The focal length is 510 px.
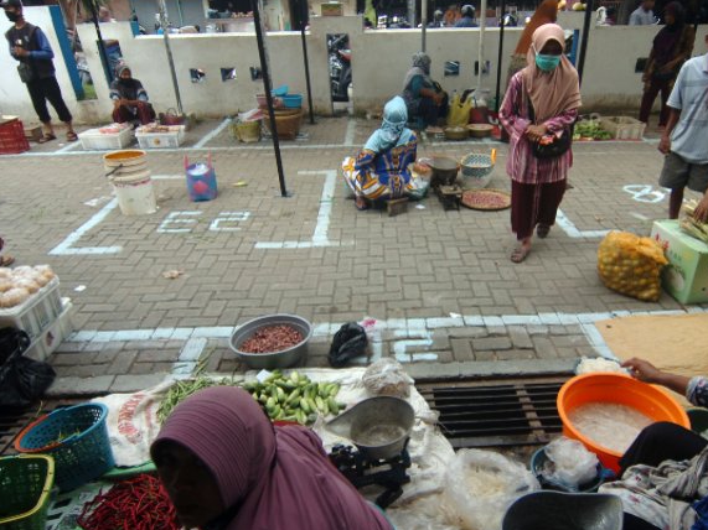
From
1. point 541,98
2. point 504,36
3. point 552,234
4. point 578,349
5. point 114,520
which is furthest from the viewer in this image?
point 504,36

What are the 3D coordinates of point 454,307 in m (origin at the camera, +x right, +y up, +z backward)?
(0.95, -0.41, -4.76)

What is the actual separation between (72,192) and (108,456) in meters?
6.22

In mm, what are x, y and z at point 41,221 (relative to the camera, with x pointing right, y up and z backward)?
(-4203, 586, -7332)

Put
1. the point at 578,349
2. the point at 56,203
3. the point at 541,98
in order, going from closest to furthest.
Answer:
the point at 578,349, the point at 541,98, the point at 56,203

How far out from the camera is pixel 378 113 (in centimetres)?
1193

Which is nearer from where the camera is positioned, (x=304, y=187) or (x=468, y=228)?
(x=468, y=228)

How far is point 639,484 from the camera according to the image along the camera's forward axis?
2248mm

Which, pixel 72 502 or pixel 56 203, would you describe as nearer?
pixel 72 502

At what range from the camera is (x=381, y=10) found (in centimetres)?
2296

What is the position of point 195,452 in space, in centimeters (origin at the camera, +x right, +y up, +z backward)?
(-45, -54, -149)

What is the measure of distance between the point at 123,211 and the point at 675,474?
709 centimetres

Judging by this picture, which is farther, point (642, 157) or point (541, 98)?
point (642, 157)

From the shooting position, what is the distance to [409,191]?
7.16m

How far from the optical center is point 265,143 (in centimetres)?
1056

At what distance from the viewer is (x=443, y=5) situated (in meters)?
22.4

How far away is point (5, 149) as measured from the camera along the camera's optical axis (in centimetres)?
1046

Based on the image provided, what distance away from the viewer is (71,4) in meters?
21.0

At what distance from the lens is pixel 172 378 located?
3.98 metres

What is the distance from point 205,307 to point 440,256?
101 inches

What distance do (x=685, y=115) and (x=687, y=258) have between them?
1504 mm

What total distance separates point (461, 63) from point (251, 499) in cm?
1121

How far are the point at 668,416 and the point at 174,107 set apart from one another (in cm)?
1202
